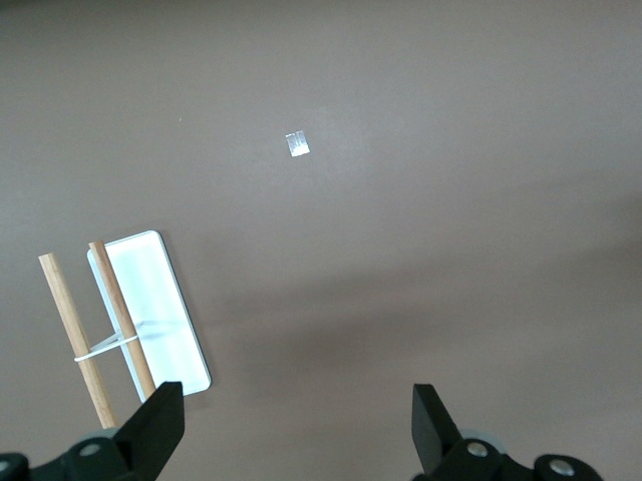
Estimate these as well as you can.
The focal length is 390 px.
Projected onto the approach axis, the distance from the fingertips to the tray located at (159, 307) comes to 36.9 cm.
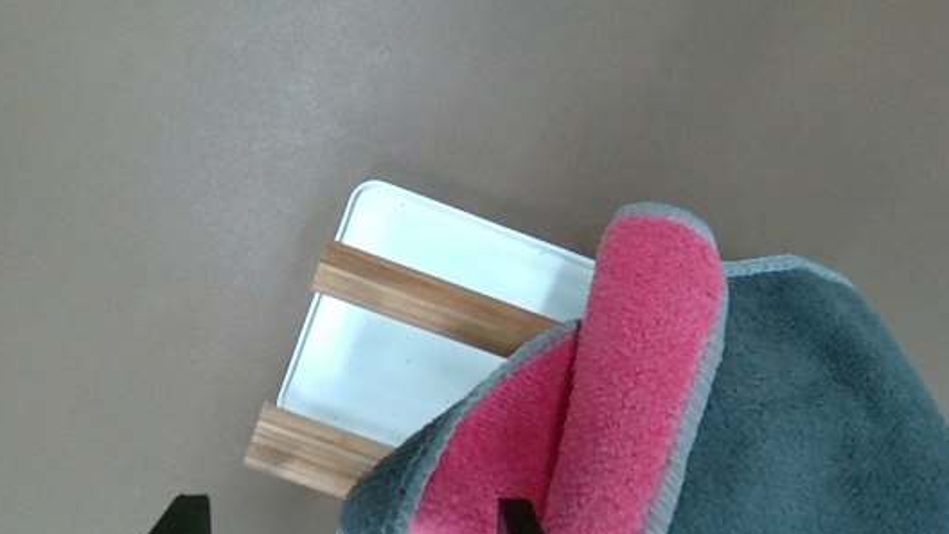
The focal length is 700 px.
Projected onto the approach axis, the distance from the fingertips to the cloth located at (768, 418) comes to 1.3 cm.
